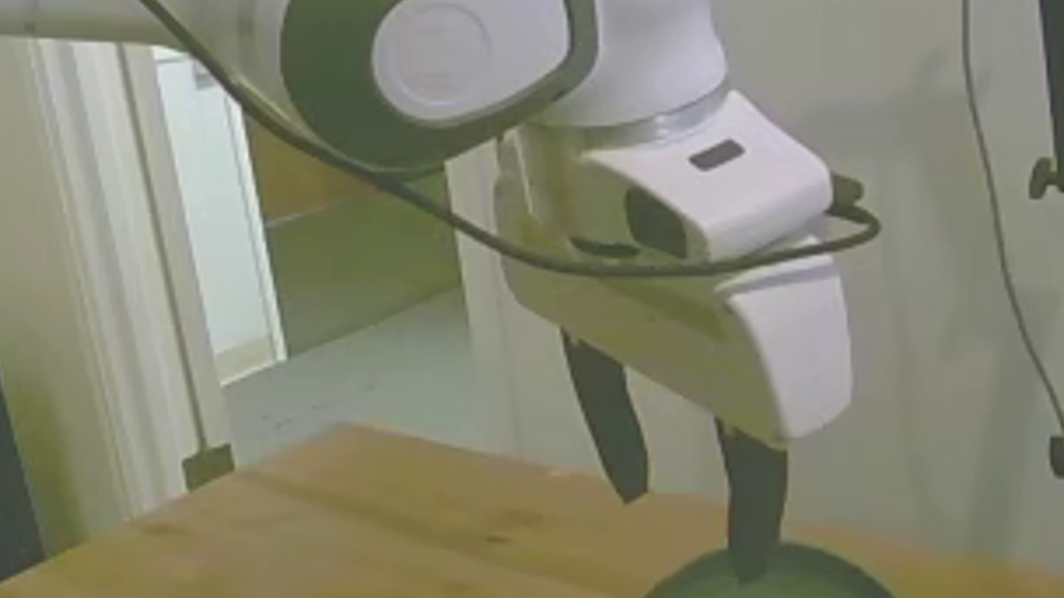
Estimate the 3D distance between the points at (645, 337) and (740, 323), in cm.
8.0
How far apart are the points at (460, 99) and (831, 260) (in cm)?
15.1
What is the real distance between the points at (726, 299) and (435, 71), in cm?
13.3
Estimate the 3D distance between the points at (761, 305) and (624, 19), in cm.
11.2
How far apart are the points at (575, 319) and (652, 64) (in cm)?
15.2
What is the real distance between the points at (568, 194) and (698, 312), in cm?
6.8
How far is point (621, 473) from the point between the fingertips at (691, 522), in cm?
4.3
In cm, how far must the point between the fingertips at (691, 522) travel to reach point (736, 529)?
5.7
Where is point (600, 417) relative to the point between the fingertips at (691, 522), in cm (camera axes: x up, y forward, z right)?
4.7, 1.1, -4.2
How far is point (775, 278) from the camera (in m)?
0.49
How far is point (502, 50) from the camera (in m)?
0.45
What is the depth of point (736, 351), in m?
0.51
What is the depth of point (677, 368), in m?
0.56
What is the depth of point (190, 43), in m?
0.54
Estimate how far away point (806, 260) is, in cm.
50.0
